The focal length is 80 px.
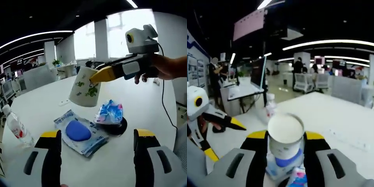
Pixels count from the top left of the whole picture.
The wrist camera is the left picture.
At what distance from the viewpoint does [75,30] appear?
3465 millimetres

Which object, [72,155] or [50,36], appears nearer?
[72,155]

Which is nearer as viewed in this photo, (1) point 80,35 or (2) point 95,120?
(2) point 95,120

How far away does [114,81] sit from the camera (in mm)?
759

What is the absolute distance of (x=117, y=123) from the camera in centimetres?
26.0

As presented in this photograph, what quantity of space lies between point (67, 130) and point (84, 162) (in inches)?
5.47

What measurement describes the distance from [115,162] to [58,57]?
7046 mm

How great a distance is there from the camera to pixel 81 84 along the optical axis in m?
0.173

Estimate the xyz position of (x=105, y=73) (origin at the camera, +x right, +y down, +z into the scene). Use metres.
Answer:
(0.021, -0.036, 0.149)

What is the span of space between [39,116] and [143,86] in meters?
0.803

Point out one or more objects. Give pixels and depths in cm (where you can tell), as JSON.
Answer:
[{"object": "cable", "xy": [163, 105]}, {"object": "packet", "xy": [92, 141], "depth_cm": 22.9}, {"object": "crumpled blue-and-pink wrapper", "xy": [109, 112]}, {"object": "water bottle", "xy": [17, 126]}, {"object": "white table", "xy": [40, 105], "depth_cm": 46.7}, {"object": "black disc", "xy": [120, 128], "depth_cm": 27.6}]

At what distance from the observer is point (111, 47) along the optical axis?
2547mm

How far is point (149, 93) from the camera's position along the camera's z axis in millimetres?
508

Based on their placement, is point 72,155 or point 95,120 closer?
point 72,155

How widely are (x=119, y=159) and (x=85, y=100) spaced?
195mm

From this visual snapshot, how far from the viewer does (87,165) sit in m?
0.163

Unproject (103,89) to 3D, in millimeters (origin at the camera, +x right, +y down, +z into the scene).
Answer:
(74, -28, 614)

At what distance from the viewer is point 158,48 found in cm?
12.3
